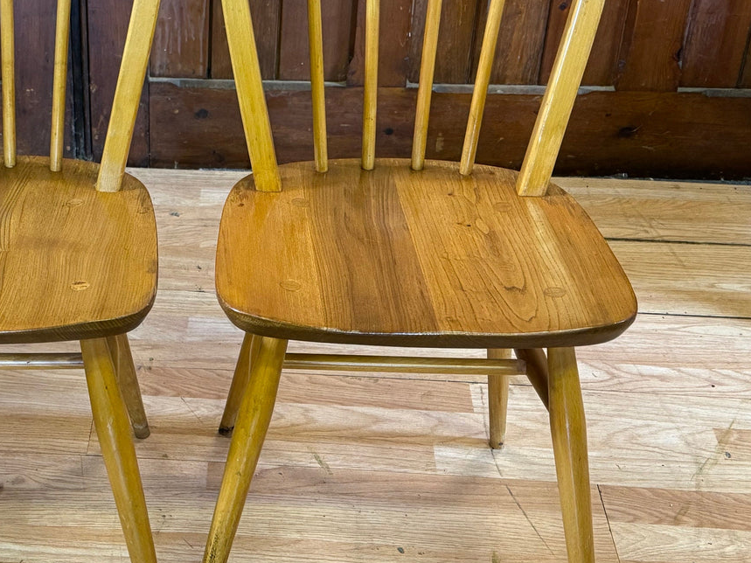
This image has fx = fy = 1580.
How far back from the lens is the chair leg at (127, 494)? Give it in feet. Number only.
4.9
Please determine how far apart the chair leg at (127, 494) and the chair seat at (418, 261) are. Give it in feet. Number only.
1.2
Tell me the distance from the viewpoint to the point at (86, 207). Give it in feet. Number only.
5.3
